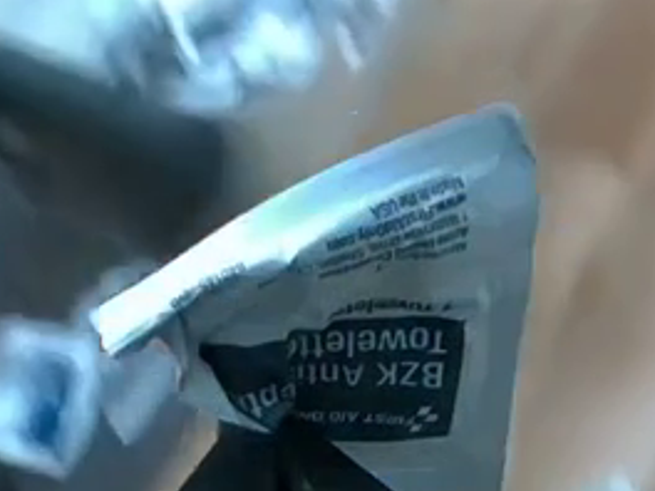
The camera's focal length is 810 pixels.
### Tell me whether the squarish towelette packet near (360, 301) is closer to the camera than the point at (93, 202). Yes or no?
Yes.

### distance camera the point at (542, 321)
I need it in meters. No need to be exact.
0.28 meters.

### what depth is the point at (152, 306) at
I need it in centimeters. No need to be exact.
9 centimeters.

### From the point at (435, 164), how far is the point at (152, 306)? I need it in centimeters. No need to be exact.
4 centimeters.

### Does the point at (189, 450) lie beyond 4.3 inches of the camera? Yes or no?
Yes.

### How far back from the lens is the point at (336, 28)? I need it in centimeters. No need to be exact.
31 centimeters.

